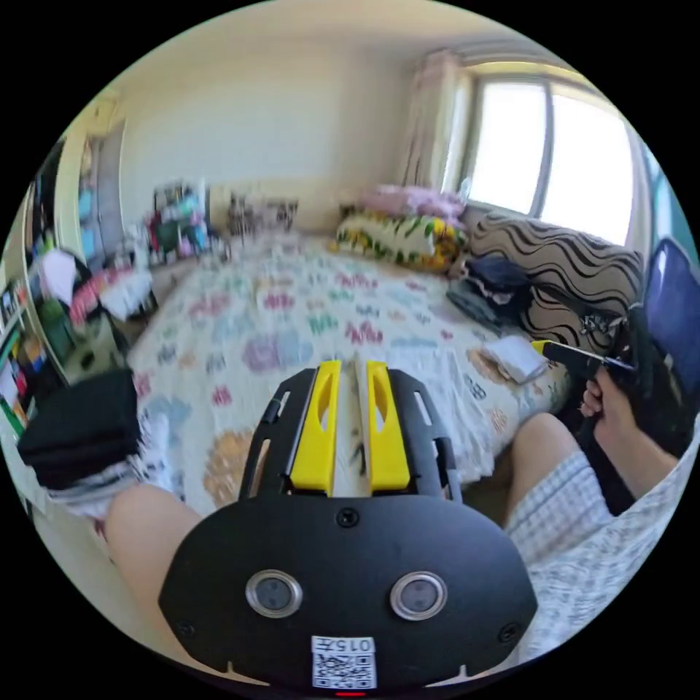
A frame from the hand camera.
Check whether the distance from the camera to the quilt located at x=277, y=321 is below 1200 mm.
yes

